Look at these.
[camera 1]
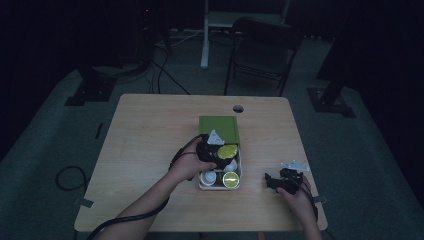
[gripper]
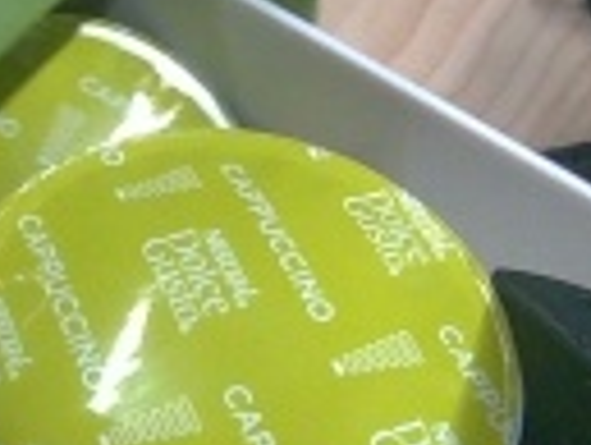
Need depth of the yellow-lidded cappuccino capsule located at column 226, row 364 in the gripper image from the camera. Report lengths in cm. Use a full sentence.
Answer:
The photo places the yellow-lidded cappuccino capsule located at column 226, row 364 in the gripper image at a depth of 7.8cm.
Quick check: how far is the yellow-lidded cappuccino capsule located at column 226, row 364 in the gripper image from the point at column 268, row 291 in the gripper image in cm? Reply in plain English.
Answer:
Straight-line distance, the yellow-lidded cappuccino capsule located at column 226, row 364 in the gripper image to the point at column 268, row 291 in the gripper image: 0.8cm.
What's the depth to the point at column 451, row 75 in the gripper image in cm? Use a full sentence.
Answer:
From the lens, the point at column 451, row 75 in the gripper image is about 30.2cm away.
